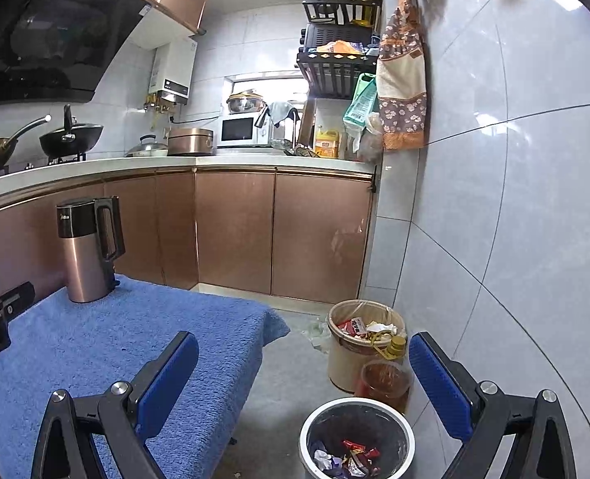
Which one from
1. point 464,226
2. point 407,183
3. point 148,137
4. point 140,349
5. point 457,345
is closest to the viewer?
point 140,349

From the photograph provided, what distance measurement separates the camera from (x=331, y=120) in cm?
155.9

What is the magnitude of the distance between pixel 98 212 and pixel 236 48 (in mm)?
1784

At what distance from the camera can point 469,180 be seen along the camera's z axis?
45.0cm

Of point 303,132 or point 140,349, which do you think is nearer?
point 140,349

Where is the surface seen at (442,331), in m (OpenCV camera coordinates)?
(0.349, 0.211, 0.497)

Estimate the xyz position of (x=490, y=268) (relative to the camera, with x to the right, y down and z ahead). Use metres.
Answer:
(0.339, 0.043, 0.344)

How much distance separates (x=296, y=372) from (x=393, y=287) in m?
0.544

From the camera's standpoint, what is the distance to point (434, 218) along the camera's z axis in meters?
0.664

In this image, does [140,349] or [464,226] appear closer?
[140,349]

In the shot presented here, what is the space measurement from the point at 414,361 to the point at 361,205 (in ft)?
3.566

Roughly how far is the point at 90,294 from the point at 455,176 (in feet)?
3.098

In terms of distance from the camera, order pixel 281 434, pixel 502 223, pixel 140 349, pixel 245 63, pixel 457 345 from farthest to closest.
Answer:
pixel 245 63
pixel 281 434
pixel 457 345
pixel 140 349
pixel 502 223

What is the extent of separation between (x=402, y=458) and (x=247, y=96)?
202.0 cm

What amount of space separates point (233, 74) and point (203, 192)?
1071 millimetres

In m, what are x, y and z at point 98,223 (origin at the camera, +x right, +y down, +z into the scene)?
(-0.469, -0.051, 0.471)

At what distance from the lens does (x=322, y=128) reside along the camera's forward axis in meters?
1.582

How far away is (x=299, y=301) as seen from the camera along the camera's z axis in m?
1.321

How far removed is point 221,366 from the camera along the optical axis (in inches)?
13.45

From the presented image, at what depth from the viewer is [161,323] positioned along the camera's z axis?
0.434 meters

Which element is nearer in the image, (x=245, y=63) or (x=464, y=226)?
(x=464, y=226)

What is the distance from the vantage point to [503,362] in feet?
0.800

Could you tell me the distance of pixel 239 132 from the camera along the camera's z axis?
1676mm
